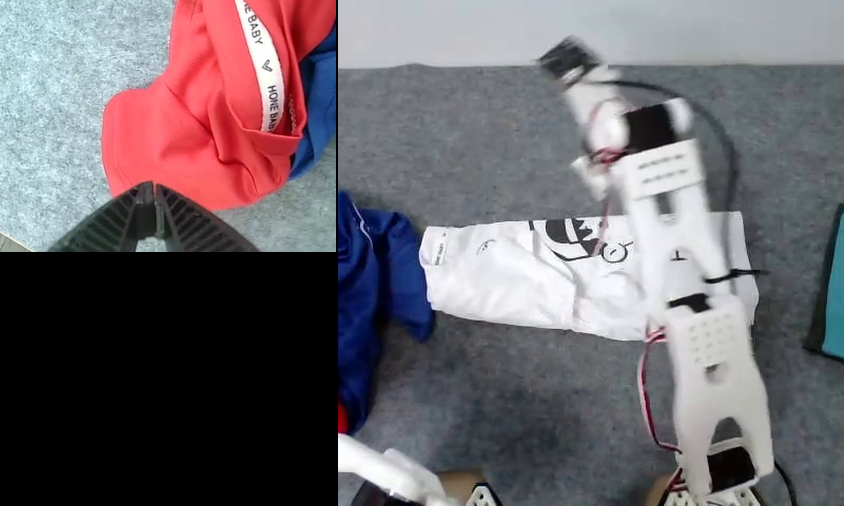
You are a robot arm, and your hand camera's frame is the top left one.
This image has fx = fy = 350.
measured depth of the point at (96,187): 0.241 m.
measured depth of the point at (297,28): 0.155 m.
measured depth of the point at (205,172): 0.191 m.
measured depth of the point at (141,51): 0.222 m.
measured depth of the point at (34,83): 0.238 m.
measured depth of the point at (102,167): 0.239 m.
